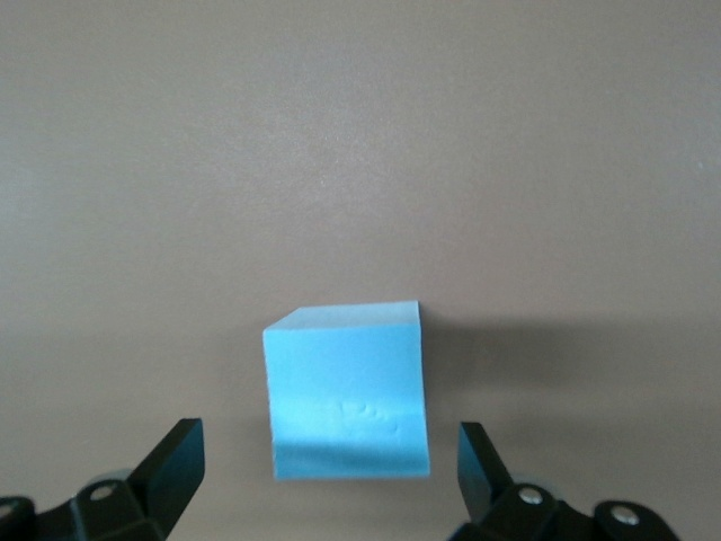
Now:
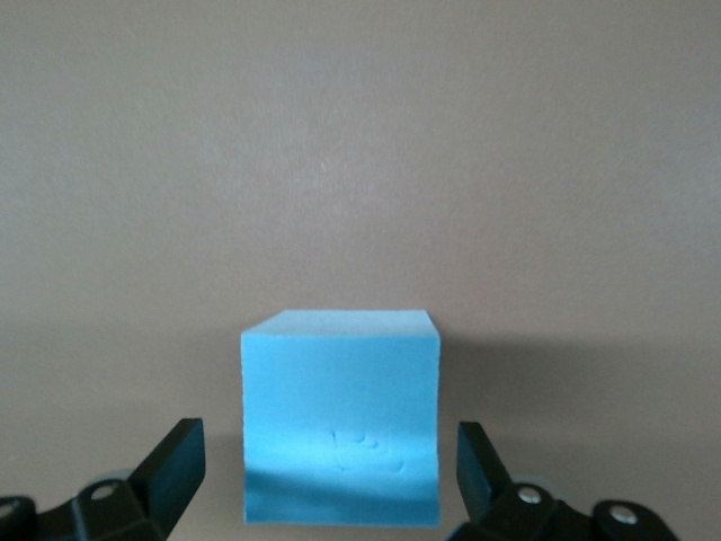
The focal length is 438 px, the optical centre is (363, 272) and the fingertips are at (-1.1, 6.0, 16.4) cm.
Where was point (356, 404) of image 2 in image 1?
[358, 381]
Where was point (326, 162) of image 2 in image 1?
[324, 180]
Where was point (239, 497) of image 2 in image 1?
[270, 459]
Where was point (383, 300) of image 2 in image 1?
[381, 294]
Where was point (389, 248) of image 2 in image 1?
[383, 249]
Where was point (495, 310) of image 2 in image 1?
[478, 297]
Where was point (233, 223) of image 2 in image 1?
[250, 237]
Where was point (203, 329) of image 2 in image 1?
[231, 328]
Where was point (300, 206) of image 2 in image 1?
[305, 219]
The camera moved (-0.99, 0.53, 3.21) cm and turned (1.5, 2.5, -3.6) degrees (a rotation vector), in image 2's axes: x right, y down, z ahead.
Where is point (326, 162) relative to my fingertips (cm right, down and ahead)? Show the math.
In image 1: (324, 180)
Lens distortion: small
With the camera's turn undone = (324, 180) rotated by (-1.5, -2.5, 3.6) degrees = (310, 189)
Disparity in y = 189 - 162 = 27 px
Pixels from centre = 189 - 272 = -83 px
Depth = (focal length * move down - pixels from centre * move ahead) / disparity = (438 * 0.53 - (-83) * 3.21) / 27 = (232.14 - (-266.43)) / 27 = 498.57 / 27 = 18.5 cm
Right of the camera = (x - centre x) * depth / focal length = (326 - 363) * 18.5 / 438 = -1.6 cm
Down from the camera = (y - centre y) * depth / focal length = (162 - 272) * 18.5 / 438 = -4.6 cm
From the fingertips = (right, down, depth) - fingertips = (-1.6, -4.6, 18.5) - (-1.1, 6.0, 16.4) = (-0.5, -10.6, 2.1) cm
Between the fingers? no
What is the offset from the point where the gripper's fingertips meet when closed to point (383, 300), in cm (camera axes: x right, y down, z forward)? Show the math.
In image 1: (381, 294)
Lens distortion: small
With the camera's turn undone = (381, 294) rotated by (-1.5, -2.5, 3.6) degrees = (360, 306)
Disparity in x = 360 - 383 = -23 px
Pixels from centre = 360 - 363 = -3 px
Depth = (focal length * move right - pixels from centre * move ahead) / disparity = (438 * (-0.99) - (-3) * 3.21) / (-23) = (-433.62 - (-9.63)) / (-23) = -423.99 / (-23) = 18.4 cm
Right of the camera = (x - centre x) * depth / focal length = (383 - 363) * 18.4 / 438 = 0.8 cm
Down from the camera = (y - centre y) * depth / focal length = (300 - 272) * 18.4 / 438 = 1.2 cm
From the fingertips = (right, down, depth) - fingertips = (0.8, 1.2, 18.4) - (-1.1, 6.0, 16.4) = (1.9, -4.8, 2.0) cm
Between the fingers? no
